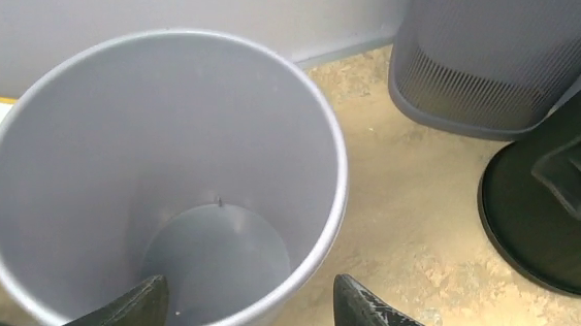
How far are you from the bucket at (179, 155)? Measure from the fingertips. 31.7 centimeters
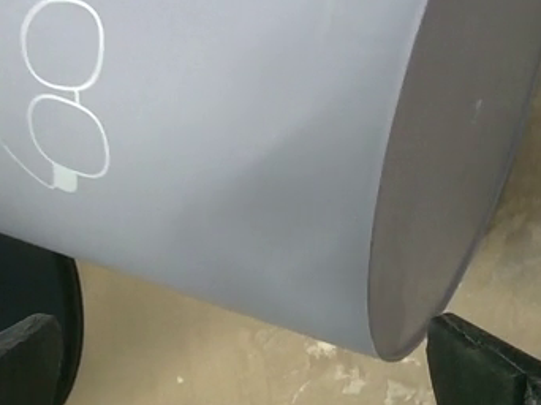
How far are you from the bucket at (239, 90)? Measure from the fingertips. 5.8 centimeters
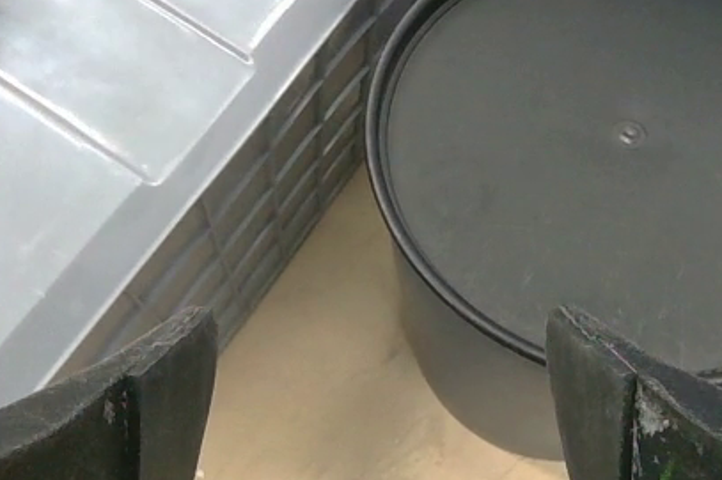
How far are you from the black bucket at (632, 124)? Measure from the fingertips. 20.4 centimeters
